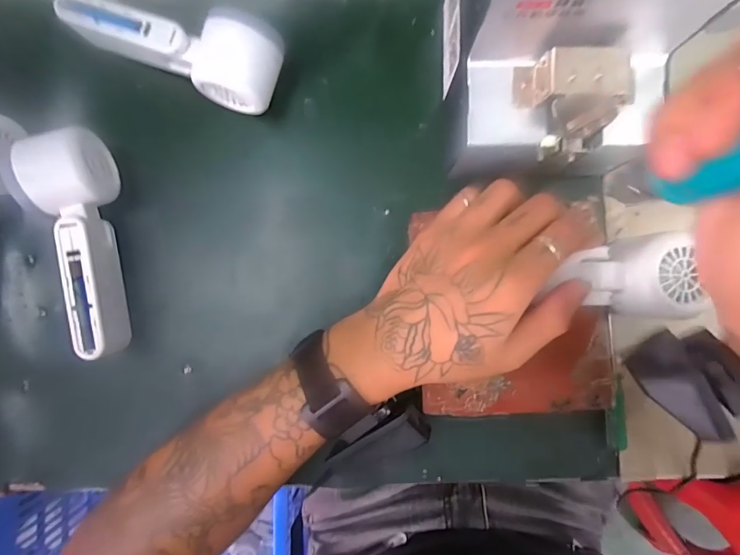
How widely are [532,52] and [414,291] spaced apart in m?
0.162

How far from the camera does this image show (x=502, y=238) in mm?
242

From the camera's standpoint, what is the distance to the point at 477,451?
329 millimetres

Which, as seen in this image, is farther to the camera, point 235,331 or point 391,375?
point 235,331

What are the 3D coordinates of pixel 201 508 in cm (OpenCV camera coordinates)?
(-10.3, 14.1, 25.7)

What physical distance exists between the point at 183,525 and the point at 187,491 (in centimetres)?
2.1

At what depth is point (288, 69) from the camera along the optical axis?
332 millimetres

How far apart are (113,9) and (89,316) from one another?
0.727 ft

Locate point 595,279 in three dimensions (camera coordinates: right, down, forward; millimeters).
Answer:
(147, 1, 273)

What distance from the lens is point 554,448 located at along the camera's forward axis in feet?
1.077

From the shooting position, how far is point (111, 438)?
416 mm

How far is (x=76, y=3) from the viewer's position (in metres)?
0.296

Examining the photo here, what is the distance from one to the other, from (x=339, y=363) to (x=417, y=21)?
28.2 centimetres

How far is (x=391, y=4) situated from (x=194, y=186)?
0.217m

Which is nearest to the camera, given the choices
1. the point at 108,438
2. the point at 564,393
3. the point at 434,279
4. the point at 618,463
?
the point at 434,279

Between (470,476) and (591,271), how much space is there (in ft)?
0.593

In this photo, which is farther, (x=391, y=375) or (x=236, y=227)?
(x=236, y=227)

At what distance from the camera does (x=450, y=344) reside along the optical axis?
0.241m

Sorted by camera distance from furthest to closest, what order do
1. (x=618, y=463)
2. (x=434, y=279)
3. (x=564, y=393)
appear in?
(x=618, y=463) > (x=564, y=393) > (x=434, y=279)

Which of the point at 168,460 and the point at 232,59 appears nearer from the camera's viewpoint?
the point at 168,460

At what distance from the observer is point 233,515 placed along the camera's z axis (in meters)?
0.266

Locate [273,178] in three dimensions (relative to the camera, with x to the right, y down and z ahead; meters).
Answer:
(-0.080, -0.082, 0.345)

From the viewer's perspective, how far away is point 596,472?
0.324 meters
